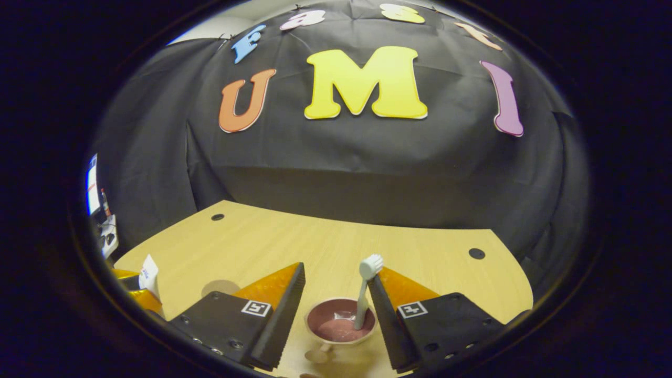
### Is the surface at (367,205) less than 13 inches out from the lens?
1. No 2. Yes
1.

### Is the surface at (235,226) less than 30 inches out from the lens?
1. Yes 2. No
1.

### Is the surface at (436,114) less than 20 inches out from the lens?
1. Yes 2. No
1.

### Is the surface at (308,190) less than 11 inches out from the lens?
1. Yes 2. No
2.

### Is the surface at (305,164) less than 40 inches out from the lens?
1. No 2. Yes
2.

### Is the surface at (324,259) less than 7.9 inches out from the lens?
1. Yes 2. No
2.

